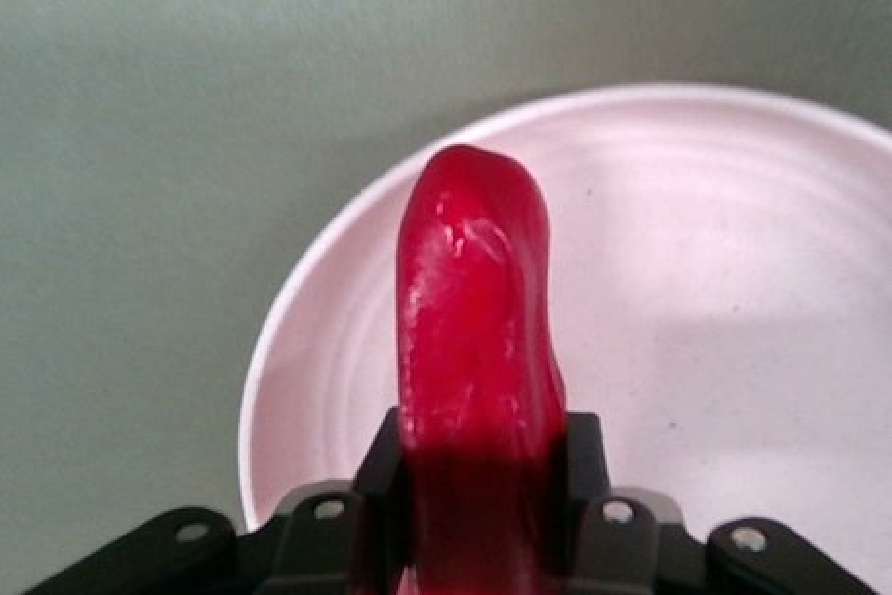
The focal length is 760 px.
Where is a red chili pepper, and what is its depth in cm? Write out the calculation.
Position in the image: (483, 412)
Edge pixels: (401, 400), (565, 407)
Size in the image = √((565 - 401)² + (407 - 400)²) = 164 px
Actual size ≈ 2.9 cm
Distance from the camera = focal length × actual size / size in the image = 760 × 2.9 / 164 = 13.4 cm
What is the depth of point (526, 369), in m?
0.124
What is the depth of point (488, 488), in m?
0.123
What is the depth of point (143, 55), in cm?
18.2
